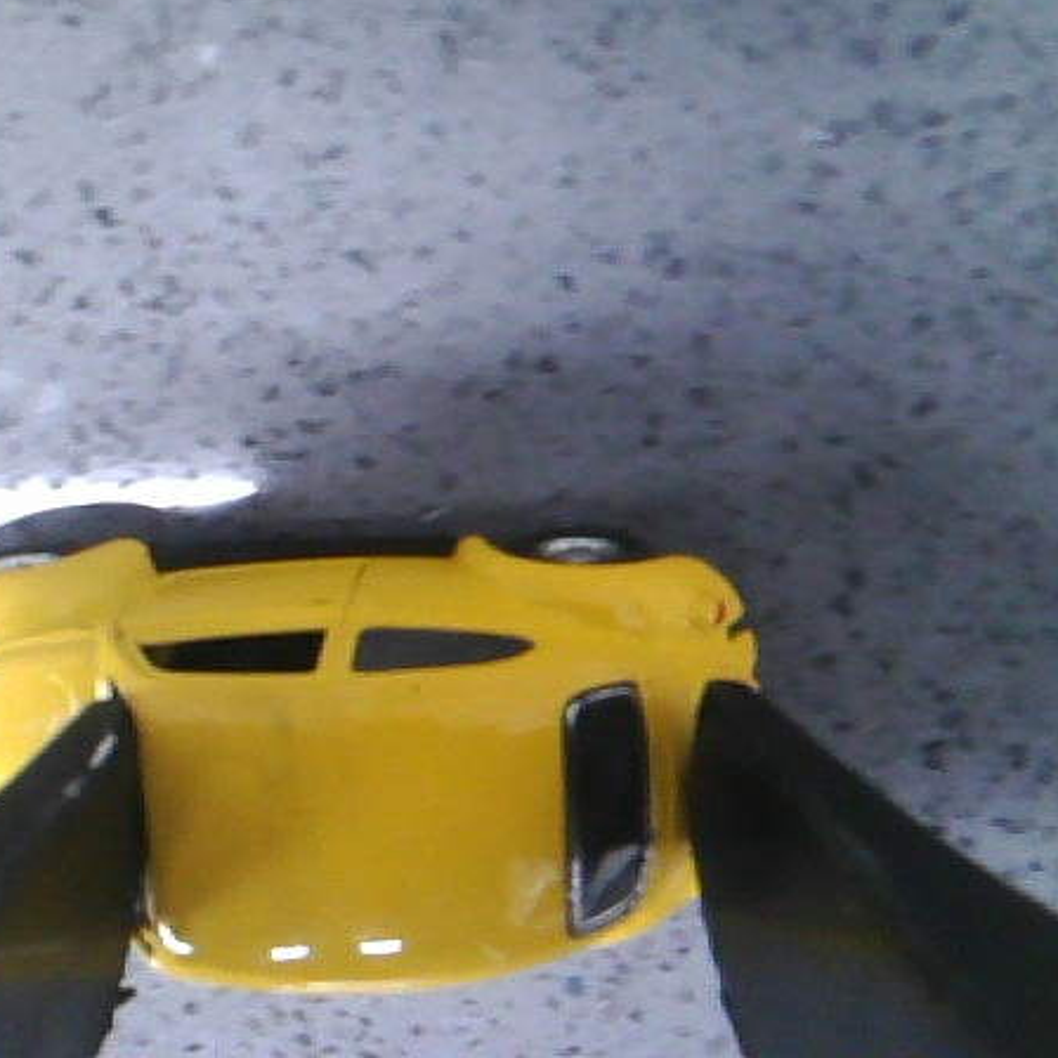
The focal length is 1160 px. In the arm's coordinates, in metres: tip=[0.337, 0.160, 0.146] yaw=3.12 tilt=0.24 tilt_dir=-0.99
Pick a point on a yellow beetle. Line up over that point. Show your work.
Yellow beetle: at (412, 761)
Going straight down, the gripper lands at: (443, 783)
Offset right in the picture: about -0.002 m
Offset up in the picture: about 0.003 m
Picture right, in the arm's axes = (cos(yaw), sin(yaw)) = (cos(3.12), sin(3.12)) = (-1.000, 0.022)
Picture up, in the arm's axes = (-sin(yaw), cos(yaw)) = (-0.022, -1.000)
Move = offset right * picture right + offset up * picture up = -0.002 * (-1.000, 0.022) + 0.003 * (-0.022, -1.000) = (0.002, -0.003) m
Goal = tip + move = (0.337, 0.160) + (0.002, -0.003) = (0.339, 0.157) m
Distance to move = sqrt(0.002^2 + (-0.003)^2) = 0.004 m
Already lined up (within 0.02 m)? 0.004 < 0.02, so yes
